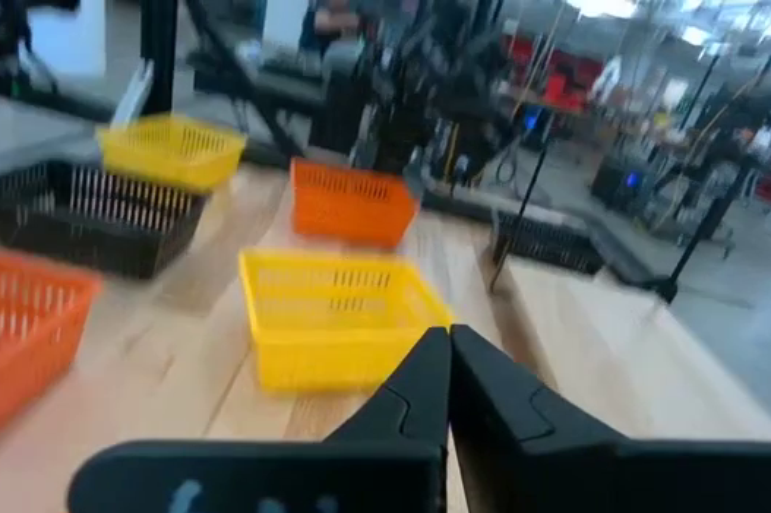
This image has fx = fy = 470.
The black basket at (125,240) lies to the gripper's left.
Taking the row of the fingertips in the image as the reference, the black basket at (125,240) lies above it.
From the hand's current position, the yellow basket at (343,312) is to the left.
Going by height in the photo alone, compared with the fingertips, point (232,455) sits lower.
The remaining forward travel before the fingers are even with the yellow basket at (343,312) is 29 cm.
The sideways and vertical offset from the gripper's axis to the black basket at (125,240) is 24 cm left and 6 cm down.
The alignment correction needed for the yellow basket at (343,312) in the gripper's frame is 7 cm left and 14 cm down.
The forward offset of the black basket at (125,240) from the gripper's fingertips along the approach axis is 27 cm.
